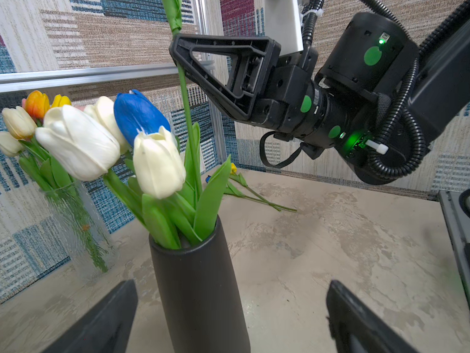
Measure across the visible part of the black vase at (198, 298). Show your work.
Physical span ≈ 7.8 cm
Opposite edges: (163, 308), (238, 289)
Span in pixels = sqrt((238 - 163)^2 + (308 - 289)^2) = 77 px
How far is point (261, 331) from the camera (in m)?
0.312
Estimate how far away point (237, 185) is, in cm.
73.6
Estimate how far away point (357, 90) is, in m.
0.213
